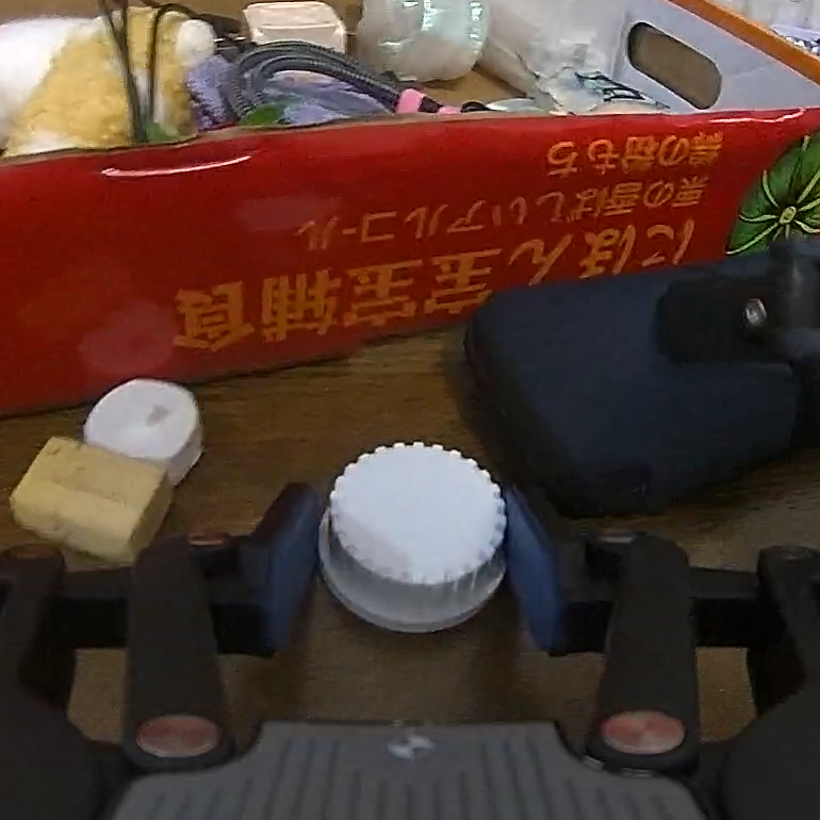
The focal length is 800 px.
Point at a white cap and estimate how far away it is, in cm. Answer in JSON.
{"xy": [411, 534], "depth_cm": 14.2}
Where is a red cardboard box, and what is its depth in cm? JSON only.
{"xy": [27, 283], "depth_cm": 16.3}
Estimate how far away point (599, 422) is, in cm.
17.4
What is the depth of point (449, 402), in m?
0.208
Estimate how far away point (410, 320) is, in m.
0.214
